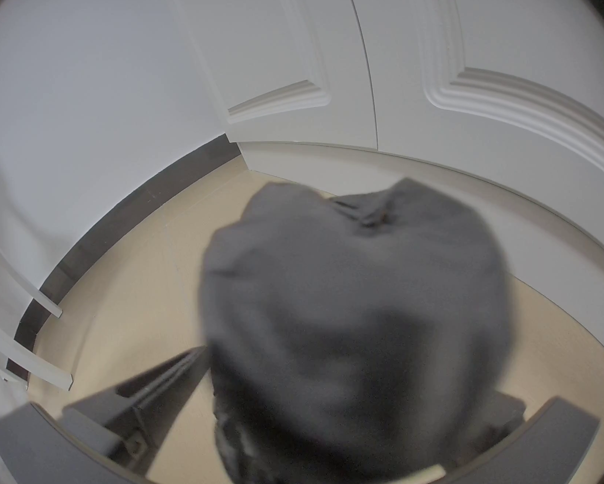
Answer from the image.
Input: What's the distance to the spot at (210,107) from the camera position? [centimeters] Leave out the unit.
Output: 52
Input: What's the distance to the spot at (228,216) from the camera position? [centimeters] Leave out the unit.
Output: 34
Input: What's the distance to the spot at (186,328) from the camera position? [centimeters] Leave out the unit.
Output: 19
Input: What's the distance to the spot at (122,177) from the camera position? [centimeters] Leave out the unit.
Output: 42
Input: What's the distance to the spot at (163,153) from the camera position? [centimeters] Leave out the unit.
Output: 49
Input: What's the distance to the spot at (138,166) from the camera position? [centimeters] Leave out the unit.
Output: 45
